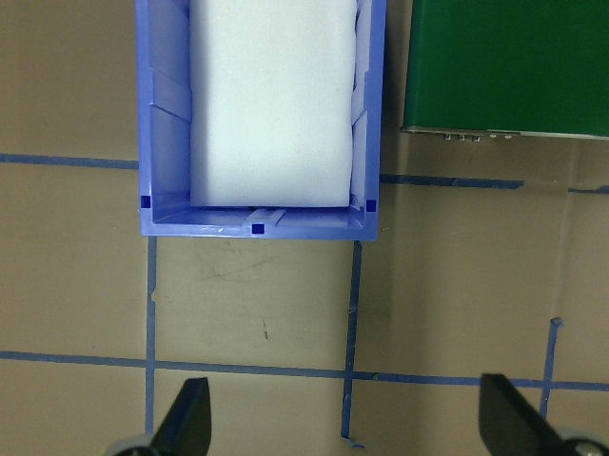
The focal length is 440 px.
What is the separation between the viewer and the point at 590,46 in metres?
0.411

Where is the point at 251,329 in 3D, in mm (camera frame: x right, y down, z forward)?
(-67, 120, 523)

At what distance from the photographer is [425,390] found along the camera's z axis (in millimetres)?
528

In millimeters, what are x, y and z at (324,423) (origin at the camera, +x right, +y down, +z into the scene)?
(19, 237, 535)

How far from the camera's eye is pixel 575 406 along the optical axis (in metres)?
0.526

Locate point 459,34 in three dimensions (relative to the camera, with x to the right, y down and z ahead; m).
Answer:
(0.141, -0.182, 0.412)

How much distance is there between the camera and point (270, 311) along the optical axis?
52.0 centimetres

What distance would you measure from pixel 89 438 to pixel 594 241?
64.8cm

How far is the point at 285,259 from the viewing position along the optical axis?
0.512 meters

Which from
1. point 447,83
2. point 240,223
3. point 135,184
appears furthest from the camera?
point 135,184

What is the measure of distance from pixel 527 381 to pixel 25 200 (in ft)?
2.059

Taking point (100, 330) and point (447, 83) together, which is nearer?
point (447, 83)

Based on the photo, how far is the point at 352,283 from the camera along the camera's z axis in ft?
1.685

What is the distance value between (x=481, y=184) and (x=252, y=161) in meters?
0.257

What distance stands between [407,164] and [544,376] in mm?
302

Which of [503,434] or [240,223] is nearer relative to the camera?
[503,434]

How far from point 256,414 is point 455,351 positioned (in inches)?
9.88

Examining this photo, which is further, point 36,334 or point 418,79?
point 36,334

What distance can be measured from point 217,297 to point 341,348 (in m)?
0.158

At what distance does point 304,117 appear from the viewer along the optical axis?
45.6cm

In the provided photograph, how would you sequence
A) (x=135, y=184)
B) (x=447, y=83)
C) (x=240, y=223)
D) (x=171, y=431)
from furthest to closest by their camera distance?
1. (x=135, y=184)
2. (x=447, y=83)
3. (x=240, y=223)
4. (x=171, y=431)

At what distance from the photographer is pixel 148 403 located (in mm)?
538

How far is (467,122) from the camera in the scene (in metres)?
0.420
